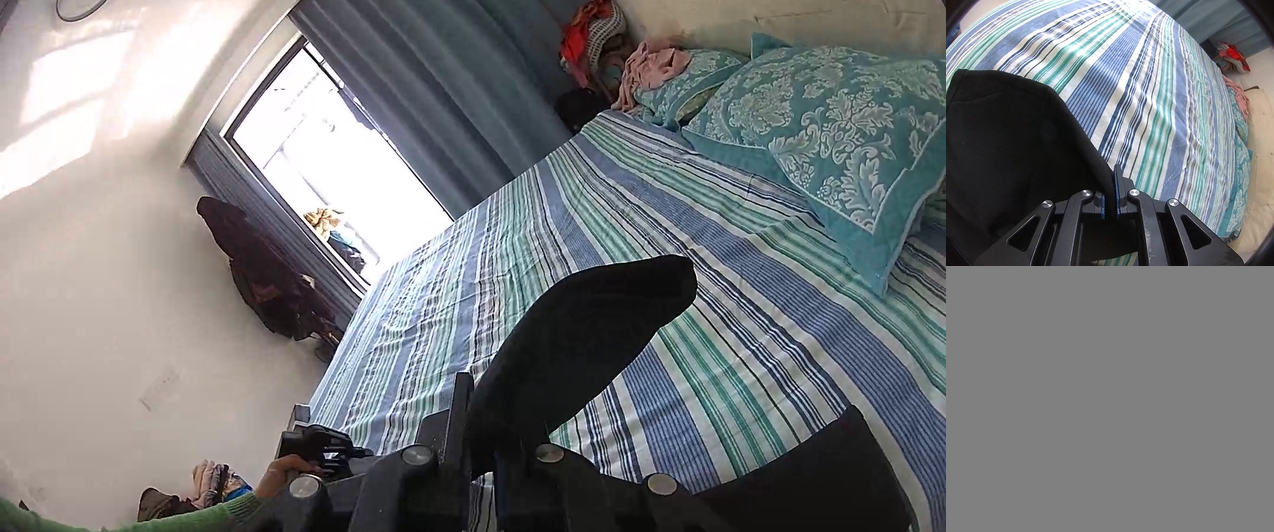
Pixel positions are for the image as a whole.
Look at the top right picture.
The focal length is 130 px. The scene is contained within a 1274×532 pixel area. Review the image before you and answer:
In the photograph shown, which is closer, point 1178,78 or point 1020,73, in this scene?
point 1020,73

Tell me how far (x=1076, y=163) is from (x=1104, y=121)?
74 millimetres

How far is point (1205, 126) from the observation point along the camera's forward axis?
35.1 centimetres

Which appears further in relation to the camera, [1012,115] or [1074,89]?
[1074,89]

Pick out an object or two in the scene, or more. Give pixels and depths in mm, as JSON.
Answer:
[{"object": "black pants", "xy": [1007, 143], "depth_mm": 112}, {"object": "striped bed sheet", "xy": [1151, 92], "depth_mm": 237}]

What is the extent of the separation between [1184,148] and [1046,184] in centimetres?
28.0

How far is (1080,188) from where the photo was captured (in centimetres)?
12.7

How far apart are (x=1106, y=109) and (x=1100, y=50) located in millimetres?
130

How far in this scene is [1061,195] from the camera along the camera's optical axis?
124 mm

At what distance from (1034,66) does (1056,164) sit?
0.489ft

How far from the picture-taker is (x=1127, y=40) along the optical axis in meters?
0.251

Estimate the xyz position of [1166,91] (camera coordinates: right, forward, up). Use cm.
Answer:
(13.4, 26.3, 10.3)

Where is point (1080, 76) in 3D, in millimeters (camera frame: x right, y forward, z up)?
(-43, 176, 91)

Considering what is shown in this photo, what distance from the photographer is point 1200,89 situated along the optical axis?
40.0 cm

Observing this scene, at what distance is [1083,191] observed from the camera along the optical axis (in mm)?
81

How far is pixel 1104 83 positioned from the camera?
19.0cm

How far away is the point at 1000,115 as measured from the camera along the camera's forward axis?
109mm

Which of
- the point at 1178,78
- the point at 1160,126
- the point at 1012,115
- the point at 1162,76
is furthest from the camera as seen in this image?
the point at 1178,78
